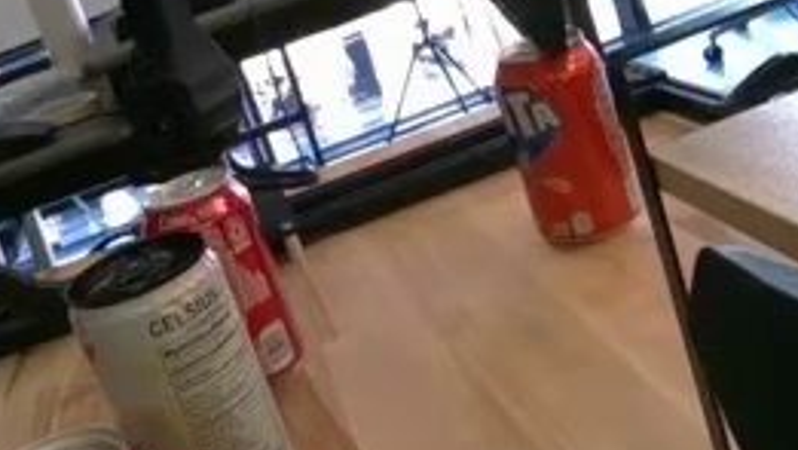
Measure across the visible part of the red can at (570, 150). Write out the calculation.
Actual span ≈ 11.7 cm
Edge pixels: (543, 56), (595, 238)
Span in the image = √((595 − 543)² + (238 − 56)²) = 189 px
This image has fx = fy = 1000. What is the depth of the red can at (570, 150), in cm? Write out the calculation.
Distance from the camera = focal length × actual span / span in the image = 1000 × 11.7 / 189 = 61.9 cm
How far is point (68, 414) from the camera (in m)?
0.645
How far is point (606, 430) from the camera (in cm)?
43.3
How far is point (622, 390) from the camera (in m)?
0.458
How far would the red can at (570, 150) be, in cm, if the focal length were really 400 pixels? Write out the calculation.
Distance from the camera = focal length × actual span / span in the image = 400 × 11.7 / 189 = 24.8 cm
